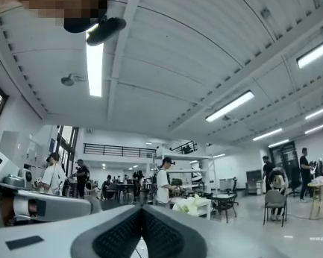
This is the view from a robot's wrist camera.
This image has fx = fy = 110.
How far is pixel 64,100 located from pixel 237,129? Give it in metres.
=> approx. 5.59 m
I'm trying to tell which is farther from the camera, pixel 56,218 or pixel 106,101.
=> pixel 106,101
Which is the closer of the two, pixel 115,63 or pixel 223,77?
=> pixel 115,63
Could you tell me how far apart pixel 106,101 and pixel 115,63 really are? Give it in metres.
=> approx. 1.17 m
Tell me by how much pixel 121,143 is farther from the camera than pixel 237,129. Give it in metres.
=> approx. 0.99 m
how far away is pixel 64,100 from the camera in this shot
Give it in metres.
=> approx. 2.04 m
